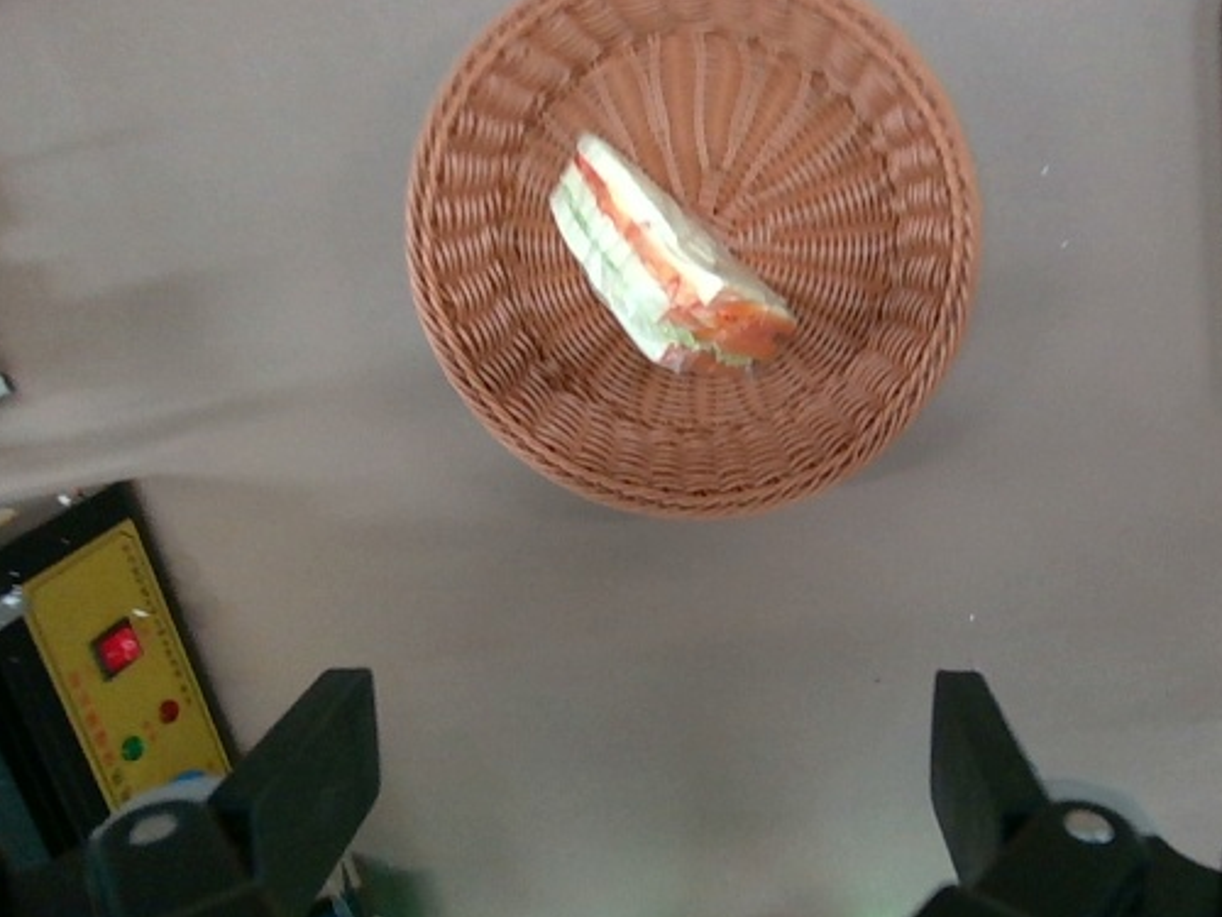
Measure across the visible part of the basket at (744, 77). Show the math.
True size ~ 29.2 cm
Opposite edges: (409, 229), (978, 229)
Size in the image = 978 - 409 = 569 px
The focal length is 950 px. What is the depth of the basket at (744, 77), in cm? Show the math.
Distance = focal length * true size / size in the image = 950 * 29.2 / 569 = 48.8 cm
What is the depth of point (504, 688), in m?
0.617
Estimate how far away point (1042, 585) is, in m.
0.590
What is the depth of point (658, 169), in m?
0.522
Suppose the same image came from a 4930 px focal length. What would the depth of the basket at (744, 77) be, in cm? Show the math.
Distance = focal length * true size / size in the image = 4930 * 29.2 / 569 = 253.0 cm
